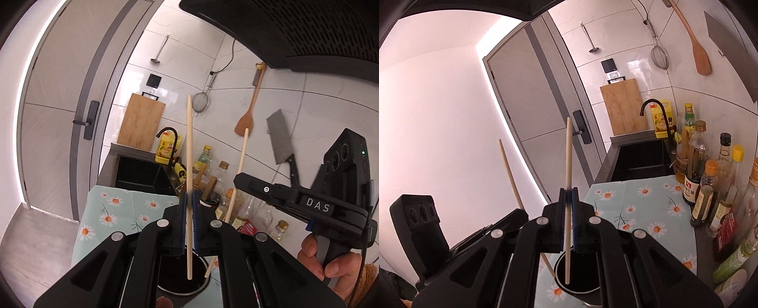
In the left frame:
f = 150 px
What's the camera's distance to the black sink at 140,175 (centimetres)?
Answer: Approx. 100.0cm.
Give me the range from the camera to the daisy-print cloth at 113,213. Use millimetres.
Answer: Approx. 415mm.
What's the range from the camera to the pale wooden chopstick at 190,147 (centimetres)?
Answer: Approx. 12.8cm.
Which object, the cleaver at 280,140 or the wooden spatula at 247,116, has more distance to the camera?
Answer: The wooden spatula.
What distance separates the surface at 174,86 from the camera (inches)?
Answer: Approx. 37.3in.
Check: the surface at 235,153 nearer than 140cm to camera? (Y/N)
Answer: Y.
